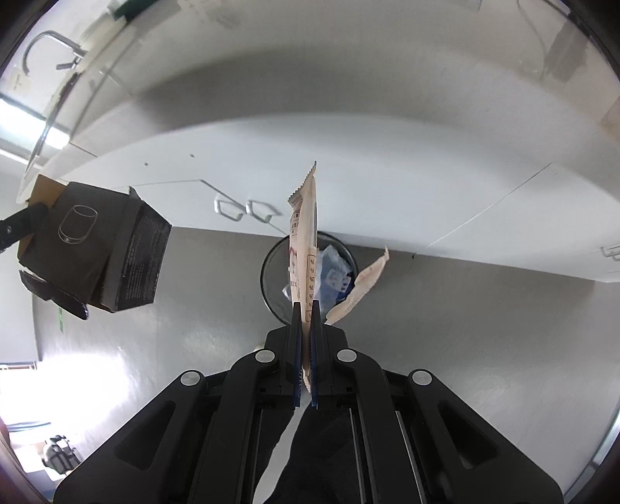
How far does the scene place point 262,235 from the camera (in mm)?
895

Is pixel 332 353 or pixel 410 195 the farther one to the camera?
pixel 410 195

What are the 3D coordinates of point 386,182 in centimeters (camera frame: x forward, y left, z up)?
(23.2, -8.2, 7.6)

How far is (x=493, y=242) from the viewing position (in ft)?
1.269

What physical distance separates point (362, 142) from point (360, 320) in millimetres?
712

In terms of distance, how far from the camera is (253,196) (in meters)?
0.367

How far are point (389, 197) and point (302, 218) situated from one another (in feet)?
0.667

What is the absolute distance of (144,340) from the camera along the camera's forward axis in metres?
0.977

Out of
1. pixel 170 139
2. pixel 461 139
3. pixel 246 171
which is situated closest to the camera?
pixel 461 139

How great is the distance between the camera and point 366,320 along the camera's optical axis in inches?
30.77

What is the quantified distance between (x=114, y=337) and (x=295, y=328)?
1583 mm

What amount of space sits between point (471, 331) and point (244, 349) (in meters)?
0.870

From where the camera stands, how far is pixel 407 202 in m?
0.287

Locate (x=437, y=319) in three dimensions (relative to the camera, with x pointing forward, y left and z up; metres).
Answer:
(0.723, -0.452, -0.228)

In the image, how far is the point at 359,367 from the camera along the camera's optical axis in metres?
0.071

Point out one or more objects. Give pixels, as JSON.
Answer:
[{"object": "round waste bin", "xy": [271, 279]}]

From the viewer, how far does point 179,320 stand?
94.2 cm

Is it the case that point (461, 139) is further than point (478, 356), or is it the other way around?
point (478, 356)
